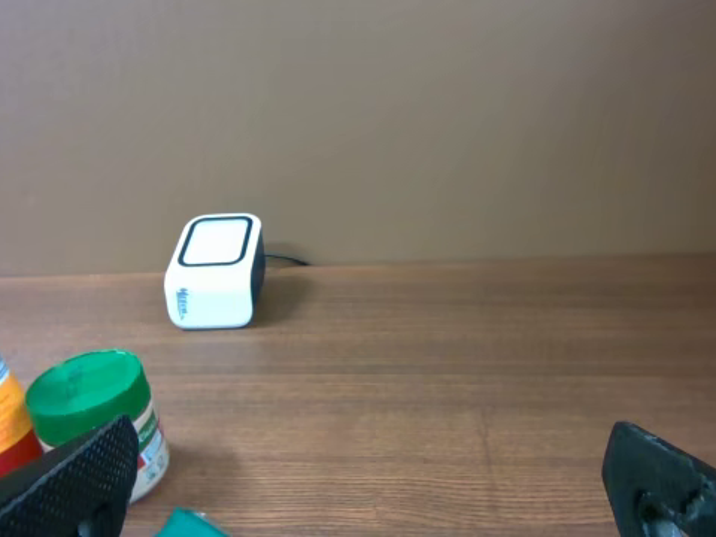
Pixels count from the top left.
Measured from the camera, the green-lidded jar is 288 millimeters away.
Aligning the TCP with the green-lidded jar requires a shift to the left.
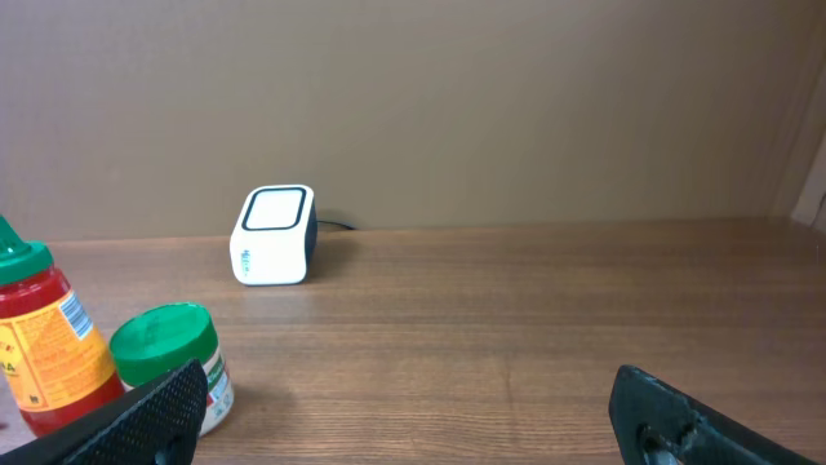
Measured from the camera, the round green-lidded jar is 289 millimeters away.
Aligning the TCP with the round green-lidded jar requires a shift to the left.
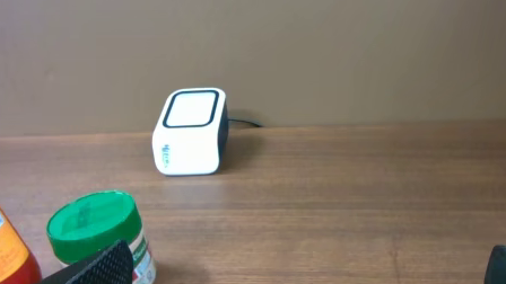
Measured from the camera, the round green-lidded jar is 288 millimeters away.
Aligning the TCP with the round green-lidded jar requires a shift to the left.
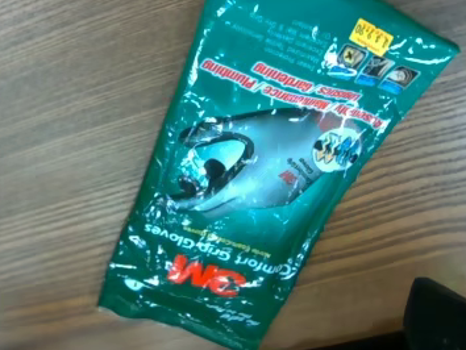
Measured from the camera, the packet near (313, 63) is 235 millimeters away.
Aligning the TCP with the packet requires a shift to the right.
